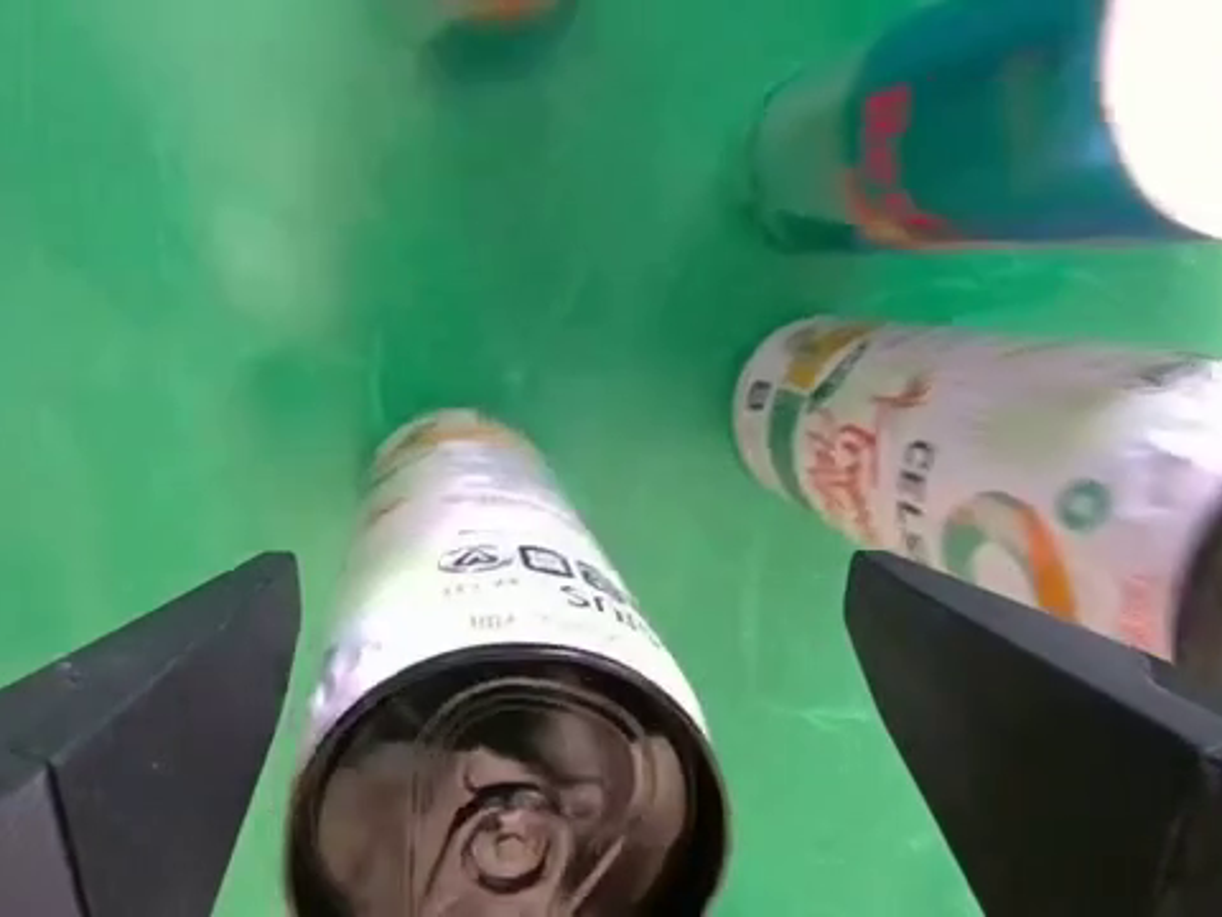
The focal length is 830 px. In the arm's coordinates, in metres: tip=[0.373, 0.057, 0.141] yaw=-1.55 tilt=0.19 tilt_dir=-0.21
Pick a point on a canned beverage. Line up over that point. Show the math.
Canned beverage: at (510, 780)
Spot straight below the gripper: (597, 599)
Offset right in the picture ≈ -0.012 m
Offset up in the picture ≈ -0.018 m
Picture right, in the arm's axes = (cos(yaw), sin(yaw)) = (cos(-1.55), sin(-1.55)) = (0.021, -1.000)
Picture up, in the arm's axes = (-sin(yaw), cos(yaw)) = (1.000, 0.021)
Move = offset right × picture right + offset up × picture up = -0.012 × (0.021, -1.000) + (-0.018) × (1.000, 0.021) = (-0.018, 0.012) m
Goal = tip + move = (0.373, 0.057) + (-0.018, 0.012) = (0.355, 0.069) m
Length of the move = √((-0.018)² + 0.012²) = 0.022 m
Lined up to begin with (within 0.02 m)? 0.022 ≥ 0.02, so no
